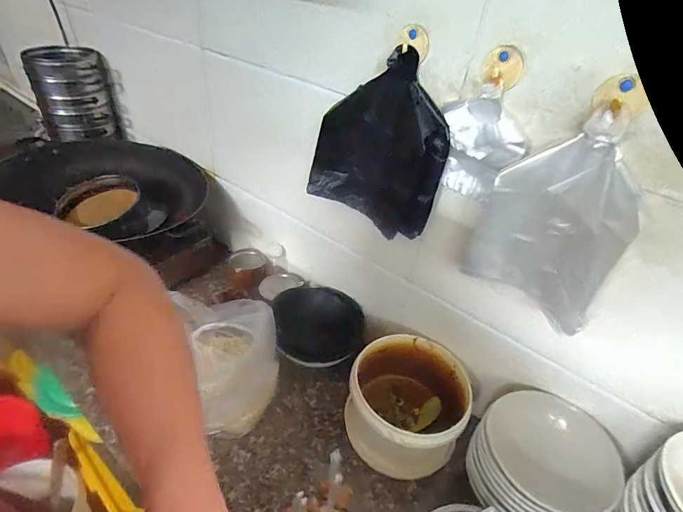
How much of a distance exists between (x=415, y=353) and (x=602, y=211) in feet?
1.42

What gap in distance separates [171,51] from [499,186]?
0.89m

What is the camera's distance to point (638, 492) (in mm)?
505

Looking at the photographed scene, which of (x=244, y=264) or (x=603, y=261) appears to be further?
(x=244, y=264)

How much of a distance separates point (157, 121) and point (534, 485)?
55.95 inches

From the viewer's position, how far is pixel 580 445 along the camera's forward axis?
1.920 feet

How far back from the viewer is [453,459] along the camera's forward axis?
2.306 feet

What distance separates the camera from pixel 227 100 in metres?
1.06

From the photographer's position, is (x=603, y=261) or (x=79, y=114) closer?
(x=603, y=261)

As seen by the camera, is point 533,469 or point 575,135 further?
point 533,469

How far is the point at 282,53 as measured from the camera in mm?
880

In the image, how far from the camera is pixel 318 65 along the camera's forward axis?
981 millimetres

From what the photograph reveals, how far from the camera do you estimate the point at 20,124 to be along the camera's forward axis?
74.17 inches

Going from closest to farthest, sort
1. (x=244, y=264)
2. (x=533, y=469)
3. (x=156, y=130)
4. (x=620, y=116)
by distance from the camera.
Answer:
(x=620, y=116) < (x=533, y=469) < (x=244, y=264) < (x=156, y=130)

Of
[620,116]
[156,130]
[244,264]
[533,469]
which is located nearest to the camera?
[620,116]

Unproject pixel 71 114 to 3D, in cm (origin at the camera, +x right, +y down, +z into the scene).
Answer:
(-77.3, -40.5, 111.9)

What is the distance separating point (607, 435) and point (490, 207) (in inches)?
15.55

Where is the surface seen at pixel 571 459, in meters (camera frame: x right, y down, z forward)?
(0.344, 0.305, 0.585)

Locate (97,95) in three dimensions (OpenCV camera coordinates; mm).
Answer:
(-680, -450, 1091)

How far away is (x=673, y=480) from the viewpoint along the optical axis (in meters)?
0.48

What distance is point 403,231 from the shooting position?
25.44 inches

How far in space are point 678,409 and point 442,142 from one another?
497 millimetres

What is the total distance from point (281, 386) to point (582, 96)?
695 mm
